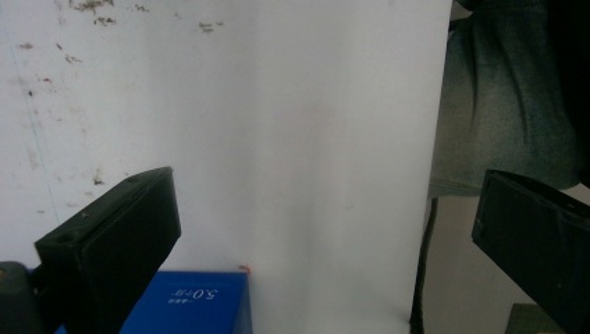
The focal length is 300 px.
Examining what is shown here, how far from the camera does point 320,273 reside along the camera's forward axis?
0.26 m

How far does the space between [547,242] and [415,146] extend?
0.16 metres

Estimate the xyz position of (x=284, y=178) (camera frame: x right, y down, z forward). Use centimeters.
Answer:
(-0.8, 0.9, 23.3)

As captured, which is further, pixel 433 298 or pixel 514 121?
pixel 433 298

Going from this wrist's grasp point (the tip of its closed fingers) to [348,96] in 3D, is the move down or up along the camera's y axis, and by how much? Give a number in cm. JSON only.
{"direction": "up", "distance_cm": 5.8}

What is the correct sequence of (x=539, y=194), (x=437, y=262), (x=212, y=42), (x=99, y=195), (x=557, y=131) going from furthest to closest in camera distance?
(x=437, y=262)
(x=557, y=131)
(x=99, y=195)
(x=212, y=42)
(x=539, y=194)

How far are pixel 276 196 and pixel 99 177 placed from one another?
13.8cm

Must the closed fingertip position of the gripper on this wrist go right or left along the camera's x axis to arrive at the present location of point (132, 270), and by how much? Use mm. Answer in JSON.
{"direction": "left", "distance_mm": 48}

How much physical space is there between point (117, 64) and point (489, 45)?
14.58 inches

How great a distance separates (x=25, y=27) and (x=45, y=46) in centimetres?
1.6

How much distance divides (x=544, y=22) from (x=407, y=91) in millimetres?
198

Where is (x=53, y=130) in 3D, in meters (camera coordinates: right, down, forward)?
(-0.180, -0.028, 0.223)

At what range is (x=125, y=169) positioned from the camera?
23.2cm

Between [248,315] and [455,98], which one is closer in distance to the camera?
[248,315]

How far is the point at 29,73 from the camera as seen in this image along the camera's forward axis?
0.695 ft

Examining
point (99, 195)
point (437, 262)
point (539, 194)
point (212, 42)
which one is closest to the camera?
point (539, 194)

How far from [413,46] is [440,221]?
88.7 centimetres

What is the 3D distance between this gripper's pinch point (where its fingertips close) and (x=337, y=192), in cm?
12.5

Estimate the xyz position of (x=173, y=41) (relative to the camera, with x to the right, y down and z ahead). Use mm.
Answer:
(-83, -86, 205)

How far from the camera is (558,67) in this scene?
0.29 meters

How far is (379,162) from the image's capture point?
0.23 meters

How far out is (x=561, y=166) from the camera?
0.34 m

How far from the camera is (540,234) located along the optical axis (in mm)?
70

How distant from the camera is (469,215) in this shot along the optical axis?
95.9cm

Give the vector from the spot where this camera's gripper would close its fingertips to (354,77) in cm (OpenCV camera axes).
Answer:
(3.1, -7.0, 9.8)

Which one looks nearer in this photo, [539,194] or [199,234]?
[539,194]

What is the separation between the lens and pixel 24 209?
0.794ft
